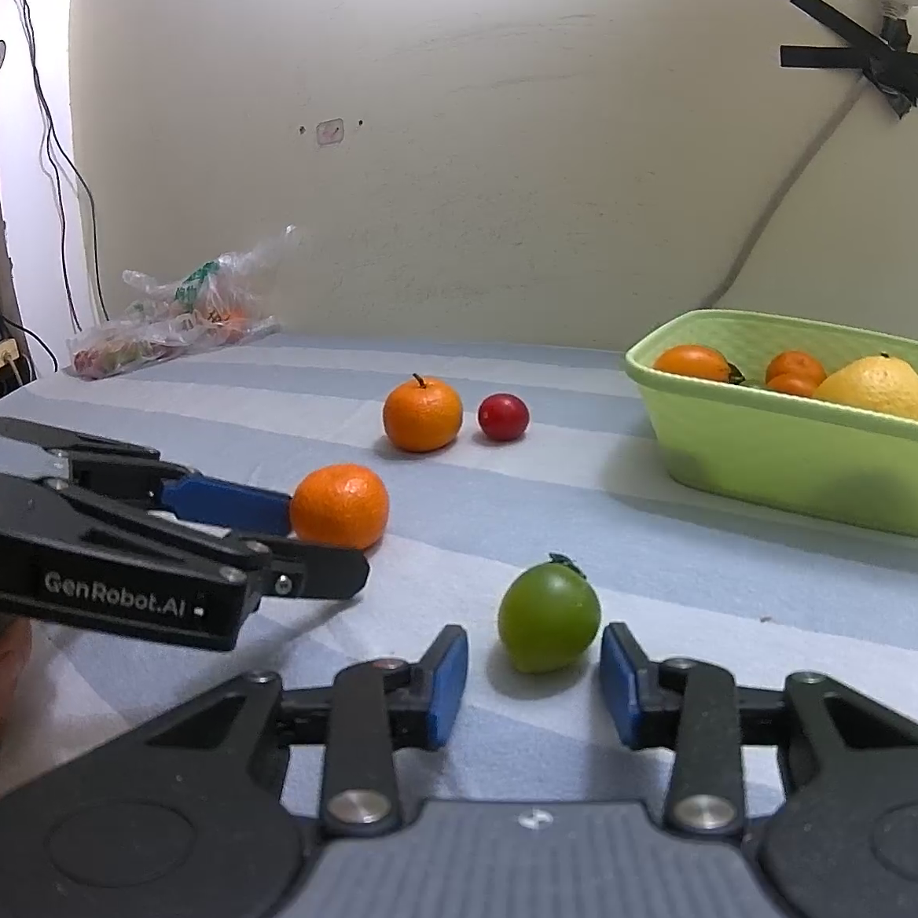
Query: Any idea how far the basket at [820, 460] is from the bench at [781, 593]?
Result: The direct distance between the basket and the bench works out to 0.057 m.
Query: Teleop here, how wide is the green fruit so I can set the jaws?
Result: The green fruit is roughly 0.028 m across.
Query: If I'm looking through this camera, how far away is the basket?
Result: The range from the camera to the basket is 0.207 m.
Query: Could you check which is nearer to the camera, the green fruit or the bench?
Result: Out of the green fruit and the bench, closest to the camera is the green fruit.
